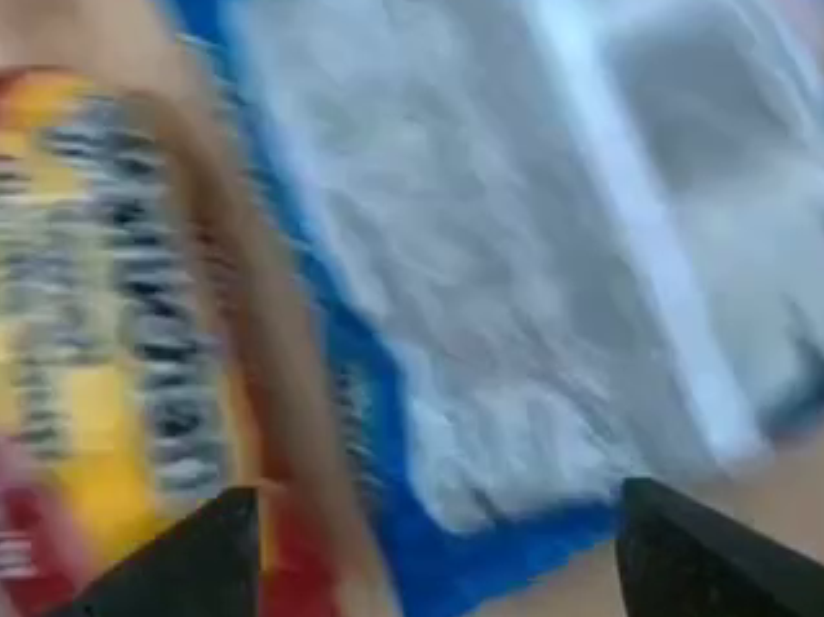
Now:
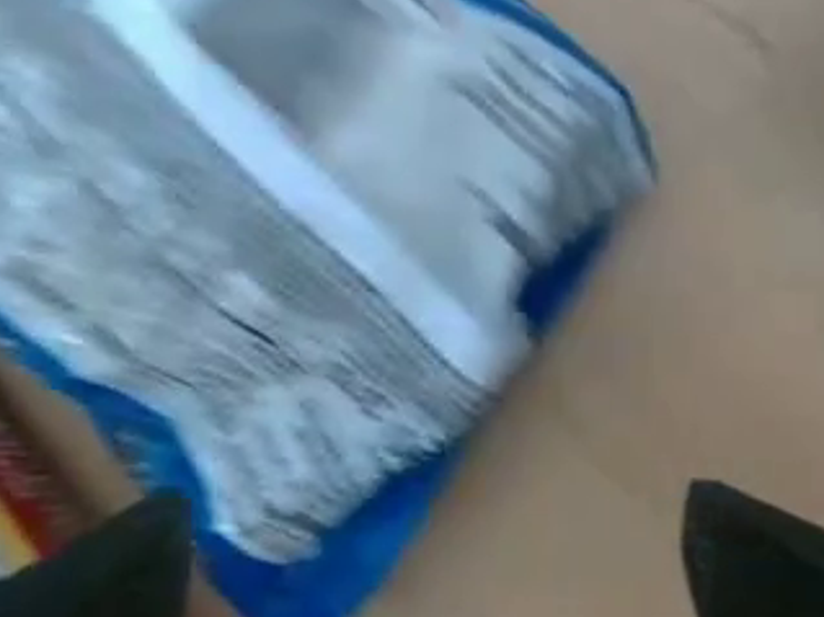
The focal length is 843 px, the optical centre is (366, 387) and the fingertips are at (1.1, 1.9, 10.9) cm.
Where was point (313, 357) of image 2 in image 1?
[570, 376]
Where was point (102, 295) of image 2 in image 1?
[408, 245]
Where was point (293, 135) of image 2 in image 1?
[662, 193]
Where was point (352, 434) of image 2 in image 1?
[569, 453]
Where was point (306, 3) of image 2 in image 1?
[722, 93]
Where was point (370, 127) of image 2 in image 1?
[732, 217]
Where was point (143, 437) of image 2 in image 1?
[367, 372]
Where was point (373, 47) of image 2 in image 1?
[766, 155]
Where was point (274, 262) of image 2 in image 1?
[587, 287]
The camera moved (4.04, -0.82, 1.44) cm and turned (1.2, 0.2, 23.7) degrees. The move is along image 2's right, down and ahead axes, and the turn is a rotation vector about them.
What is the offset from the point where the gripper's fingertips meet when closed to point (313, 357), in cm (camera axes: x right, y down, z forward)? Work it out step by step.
Match in image 1: (570, 376)
Lens distortion: small
Corrected for the turn = (570, 376) rotated by (-1.2, -0.2, -23.7) degrees = (549, 313)
Shift in x = 549 − 313 = 236 px
Pixels from centre = 549 − 366 = 183 px
Depth = (focal length × move right − pixels from centre × move ahead) ÷ shift = (843 × 4.04 − 183 × 1.44) ÷ 236 = (3405.72 − 263.52) ÷ 236 = 3142.2 ÷ 236 = 13.3 cm
Right of the camera = (x − centre x) × depth ÷ focal length = (313 − 366) × 13.3 ÷ 843 = -0.8 cm
Down from the camera = (y − centre y) × depth ÷ focal length = (357 − 387) × 13.3 ÷ 843 = -0.5 cm
Offset = (right, down, depth) − fingertips = (-0.8, -0.5, 13.3) − (1.1, 1.9, 10.9) = (-1.9, -2.4, 2.4) cm
If I closed now, would that point be between the fingertips? no
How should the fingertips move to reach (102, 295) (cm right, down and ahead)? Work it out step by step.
Match in image 1: (408, 245)
Lens distortion: small
Corrected for the turn = (408, 245) rotated by (-1.2, -0.2, -23.7) degrees = (348, 258)
Shift in x = 348 − 102 = 246 px
Pixels from centre = 348 − 366 = -18 px
Depth = (focal length × move right − pixels from centre × move ahead) ÷ shift = (843 × 4.04 − (-18) × 1.44) ÷ 246 = (3405.72 − (-25.92)) ÷ 246 = 3431.64 ÷ 246 = 13.9 cm
Right of the camera = (x − centre x) × depth ÷ focal length = (102 − 366) × 13.9 ÷ 843 = -4.4 cm
Down from the camera = (y − centre y) × depth ÷ focal length = (295 − 387) × 13.9 ÷ 843 = -1.5 cm
Offset = (right, down, depth) − fingertips = (-4.4, -1.5, 13.9) − (1.1, 1.9, 10.9) = (-5.5, -3.4, 3.0) cm
If I closed now, would that point be between the fingertips? no
